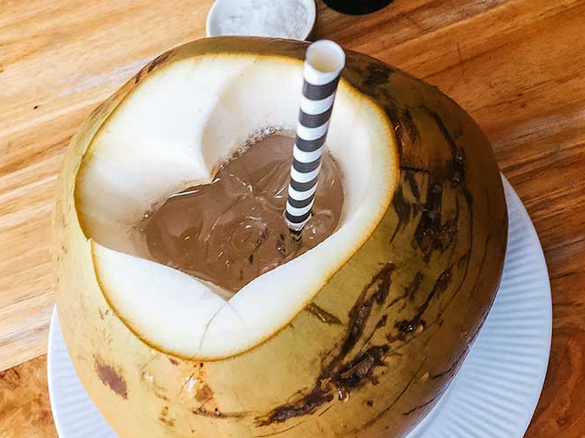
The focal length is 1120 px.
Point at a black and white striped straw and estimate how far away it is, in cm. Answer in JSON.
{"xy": [313, 127], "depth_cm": 33.8}
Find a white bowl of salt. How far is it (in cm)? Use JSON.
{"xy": [263, 9], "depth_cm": 55.2}
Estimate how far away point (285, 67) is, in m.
0.382
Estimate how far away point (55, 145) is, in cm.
54.1
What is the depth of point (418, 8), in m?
0.553
